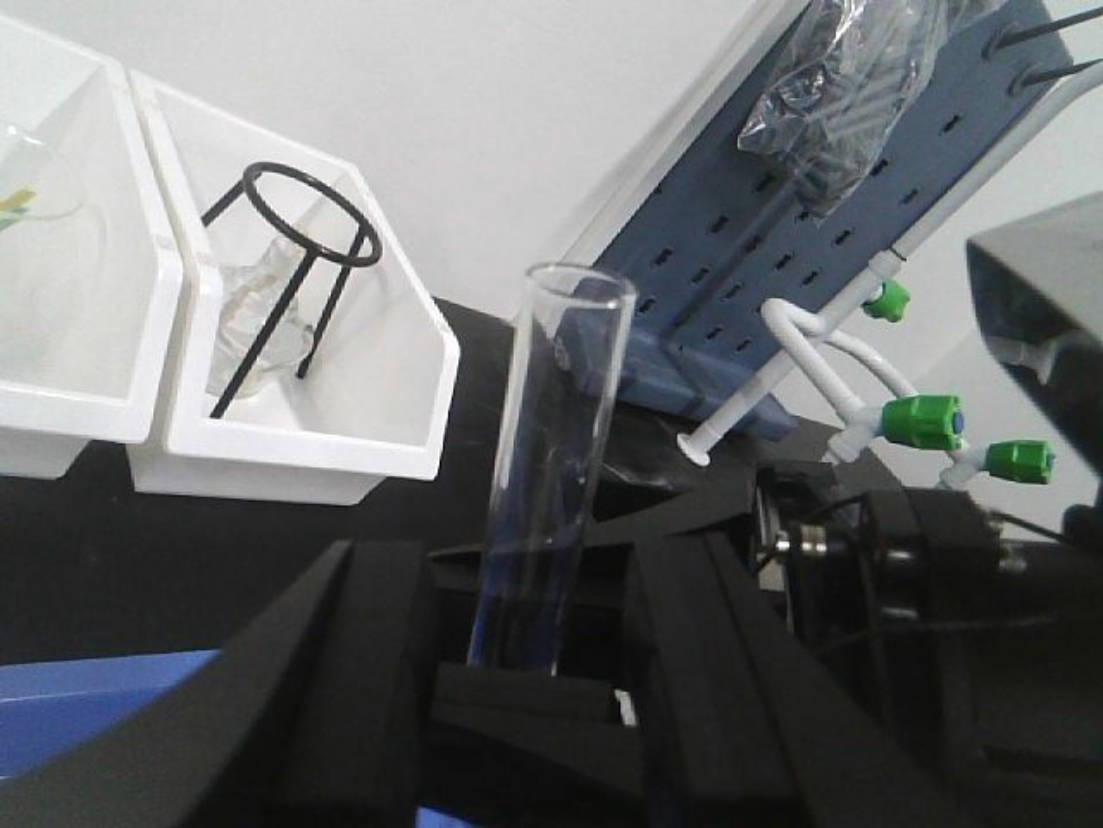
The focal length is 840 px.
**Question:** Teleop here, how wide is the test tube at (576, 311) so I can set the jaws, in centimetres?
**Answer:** To grasp the test tube at (576, 311), the gripper must open about 1.7 centimetres.

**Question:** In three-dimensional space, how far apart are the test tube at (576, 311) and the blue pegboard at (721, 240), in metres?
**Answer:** The segment joining the test tube at (576, 311) and the blue pegboard at (721, 240) has a length of 0.783 metres.

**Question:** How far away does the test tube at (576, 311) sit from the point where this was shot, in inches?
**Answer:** Relative to the camera, the test tube at (576, 311) sits at a depth of 4.9 inches.

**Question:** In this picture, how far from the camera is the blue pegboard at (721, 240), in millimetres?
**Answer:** The estimated depth of the blue pegboard at (721, 240) from the camera is 869 millimetres.

